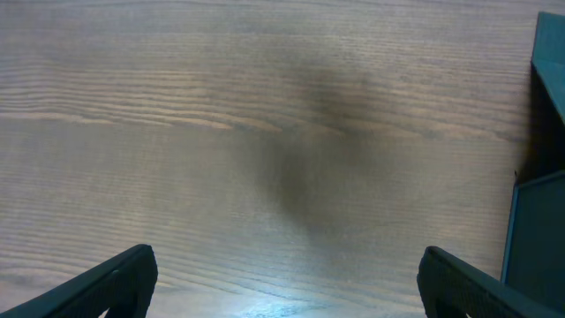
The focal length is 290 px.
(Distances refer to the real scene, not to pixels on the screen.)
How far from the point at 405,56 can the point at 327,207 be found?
215mm

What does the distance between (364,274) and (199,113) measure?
10.37 inches

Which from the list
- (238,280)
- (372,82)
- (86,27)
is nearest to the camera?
(238,280)

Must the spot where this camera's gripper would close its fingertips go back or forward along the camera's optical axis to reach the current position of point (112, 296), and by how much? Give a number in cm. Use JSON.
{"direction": "back", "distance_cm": 2.2}

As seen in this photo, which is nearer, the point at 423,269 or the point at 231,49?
the point at 423,269

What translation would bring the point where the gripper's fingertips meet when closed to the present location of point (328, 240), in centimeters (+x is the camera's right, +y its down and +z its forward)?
(4.6, 5.0, 20.2)

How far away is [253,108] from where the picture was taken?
0.35 meters

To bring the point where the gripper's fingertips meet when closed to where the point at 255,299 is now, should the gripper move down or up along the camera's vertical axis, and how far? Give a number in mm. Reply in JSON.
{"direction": "down", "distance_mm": 106}

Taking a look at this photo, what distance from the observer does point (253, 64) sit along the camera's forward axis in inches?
14.71

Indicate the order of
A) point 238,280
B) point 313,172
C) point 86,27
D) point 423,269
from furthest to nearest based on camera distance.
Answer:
1. point 86,27
2. point 313,172
3. point 238,280
4. point 423,269

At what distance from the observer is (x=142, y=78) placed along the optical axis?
382 mm

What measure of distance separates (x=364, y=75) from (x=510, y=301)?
328mm

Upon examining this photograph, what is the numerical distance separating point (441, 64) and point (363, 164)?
0.543ft

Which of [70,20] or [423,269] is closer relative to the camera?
[423,269]

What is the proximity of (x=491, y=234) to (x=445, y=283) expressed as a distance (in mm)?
266

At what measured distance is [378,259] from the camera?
0.29m

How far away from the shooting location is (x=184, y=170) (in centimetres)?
33.4

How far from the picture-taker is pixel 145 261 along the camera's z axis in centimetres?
9.0

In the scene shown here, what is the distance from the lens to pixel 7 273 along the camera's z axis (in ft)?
1.03

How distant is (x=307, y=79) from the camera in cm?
36.0

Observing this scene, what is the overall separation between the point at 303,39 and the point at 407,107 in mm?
161

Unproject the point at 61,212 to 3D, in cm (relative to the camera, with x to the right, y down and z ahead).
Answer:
(-26.1, 6.1, 33.0)

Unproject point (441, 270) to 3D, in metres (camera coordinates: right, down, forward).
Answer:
(0.045, 0.032, 0.082)

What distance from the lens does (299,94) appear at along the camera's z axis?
0.35 m

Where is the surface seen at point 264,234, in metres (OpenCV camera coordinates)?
(-0.022, 0.079, 0.304)

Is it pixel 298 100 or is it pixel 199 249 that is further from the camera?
pixel 298 100

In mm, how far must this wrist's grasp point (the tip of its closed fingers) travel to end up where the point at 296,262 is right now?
211
